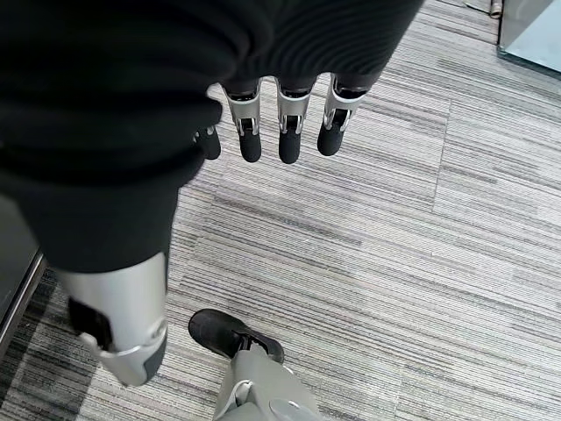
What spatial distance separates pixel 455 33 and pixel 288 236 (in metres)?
0.685

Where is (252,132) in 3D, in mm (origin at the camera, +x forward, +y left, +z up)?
(158, 9, 52)

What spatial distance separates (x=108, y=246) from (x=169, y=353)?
50.7 cm

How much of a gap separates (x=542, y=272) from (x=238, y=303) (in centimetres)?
61.9

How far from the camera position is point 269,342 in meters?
0.495

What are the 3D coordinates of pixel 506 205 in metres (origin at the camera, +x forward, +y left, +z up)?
(0.593, -0.513, 0.039)

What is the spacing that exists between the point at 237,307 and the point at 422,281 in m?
0.368

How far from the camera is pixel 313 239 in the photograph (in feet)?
1.831

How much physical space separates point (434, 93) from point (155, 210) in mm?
789

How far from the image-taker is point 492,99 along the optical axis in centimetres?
65.5

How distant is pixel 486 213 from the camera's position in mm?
587

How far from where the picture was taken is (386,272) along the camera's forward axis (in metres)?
0.549

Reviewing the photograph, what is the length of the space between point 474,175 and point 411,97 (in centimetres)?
22.8

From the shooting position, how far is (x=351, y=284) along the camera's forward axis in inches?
21.27

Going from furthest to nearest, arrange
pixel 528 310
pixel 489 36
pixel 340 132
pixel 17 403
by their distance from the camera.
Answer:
1. pixel 489 36
2. pixel 528 310
3. pixel 17 403
4. pixel 340 132

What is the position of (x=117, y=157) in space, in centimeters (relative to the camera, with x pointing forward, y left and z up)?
(5.1, 2.8, 1.2)

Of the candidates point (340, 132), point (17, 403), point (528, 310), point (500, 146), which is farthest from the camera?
point (500, 146)

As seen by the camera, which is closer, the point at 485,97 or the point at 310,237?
the point at 310,237

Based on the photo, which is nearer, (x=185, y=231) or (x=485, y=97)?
(x=185, y=231)

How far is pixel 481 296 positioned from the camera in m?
0.545

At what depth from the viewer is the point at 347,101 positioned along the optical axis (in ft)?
0.357

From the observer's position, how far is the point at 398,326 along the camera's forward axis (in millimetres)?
525

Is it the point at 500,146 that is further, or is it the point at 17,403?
the point at 500,146
